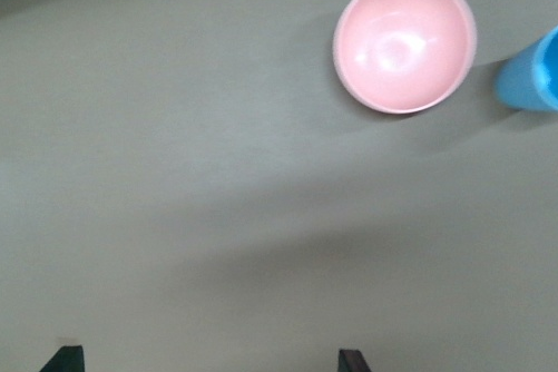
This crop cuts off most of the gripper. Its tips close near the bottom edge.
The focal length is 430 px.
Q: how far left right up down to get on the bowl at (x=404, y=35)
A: 18.8 cm right, then 20.3 cm up
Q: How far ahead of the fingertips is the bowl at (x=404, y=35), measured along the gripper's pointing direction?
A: 32.1 cm
